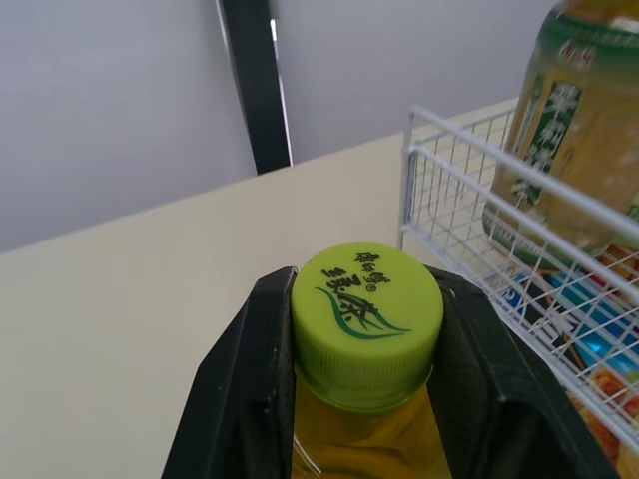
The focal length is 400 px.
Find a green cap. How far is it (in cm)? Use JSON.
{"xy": [366, 303], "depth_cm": 7.7}
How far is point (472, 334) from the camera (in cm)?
6.7
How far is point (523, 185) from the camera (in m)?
0.181
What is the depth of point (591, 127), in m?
0.148
